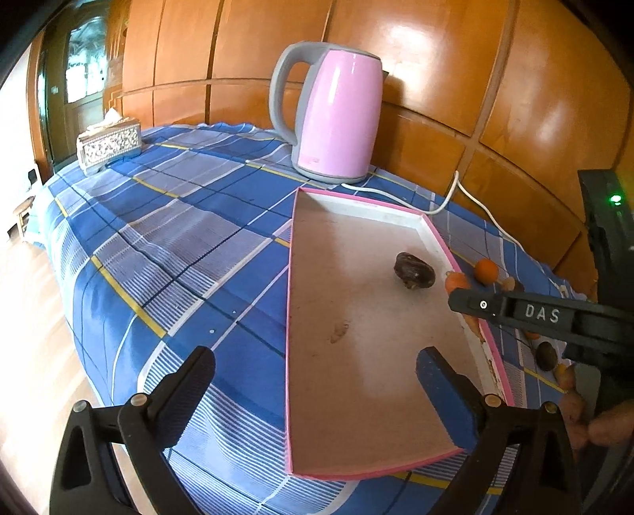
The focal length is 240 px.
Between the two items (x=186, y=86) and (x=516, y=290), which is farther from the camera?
(x=186, y=86)

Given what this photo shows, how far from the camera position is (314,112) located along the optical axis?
321mm

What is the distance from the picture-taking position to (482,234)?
40.2 centimetres

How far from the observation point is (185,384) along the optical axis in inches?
2.95

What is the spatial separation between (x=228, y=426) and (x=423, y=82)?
2.044 feet

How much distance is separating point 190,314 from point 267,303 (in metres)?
0.067

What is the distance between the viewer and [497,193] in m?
0.416

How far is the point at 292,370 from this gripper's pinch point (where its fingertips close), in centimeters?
5.0

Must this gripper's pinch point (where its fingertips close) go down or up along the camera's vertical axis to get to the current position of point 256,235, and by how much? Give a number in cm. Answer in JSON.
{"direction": "up", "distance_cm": 8.0}

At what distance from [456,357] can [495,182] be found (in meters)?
0.450

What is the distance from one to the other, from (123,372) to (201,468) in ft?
0.317

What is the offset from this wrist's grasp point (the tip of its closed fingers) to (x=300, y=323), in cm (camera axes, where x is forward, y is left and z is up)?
(6.4, 1.1, -0.3)

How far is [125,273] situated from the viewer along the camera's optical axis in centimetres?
19.3

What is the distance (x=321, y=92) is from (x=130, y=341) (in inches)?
15.68

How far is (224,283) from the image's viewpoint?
20.9cm

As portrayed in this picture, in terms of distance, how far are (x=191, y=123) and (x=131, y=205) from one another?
0.604 meters

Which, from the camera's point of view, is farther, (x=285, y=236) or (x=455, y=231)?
(x=455, y=231)

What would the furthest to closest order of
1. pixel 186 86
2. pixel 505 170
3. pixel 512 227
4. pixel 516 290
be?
pixel 186 86 → pixel 512 227 → pixel 505 170 → pixel 516 290

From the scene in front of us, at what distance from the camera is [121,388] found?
0.132 metres

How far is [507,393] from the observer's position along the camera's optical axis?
0.143 metres

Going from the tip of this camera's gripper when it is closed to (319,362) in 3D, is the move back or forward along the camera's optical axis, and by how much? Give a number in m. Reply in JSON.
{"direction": "forward", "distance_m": 0.042}

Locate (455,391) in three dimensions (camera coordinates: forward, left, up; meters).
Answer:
(0.069, -0.050, -0.041)

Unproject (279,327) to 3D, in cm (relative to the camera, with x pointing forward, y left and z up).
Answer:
(19.0, 2.8, -4.1)

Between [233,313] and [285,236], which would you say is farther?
[285,236]

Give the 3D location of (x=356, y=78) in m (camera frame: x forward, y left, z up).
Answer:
(0.274, -0.062, 0.298)

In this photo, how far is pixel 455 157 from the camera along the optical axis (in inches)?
16.73

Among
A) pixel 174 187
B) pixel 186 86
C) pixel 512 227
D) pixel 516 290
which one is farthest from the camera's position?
pixel 186 86
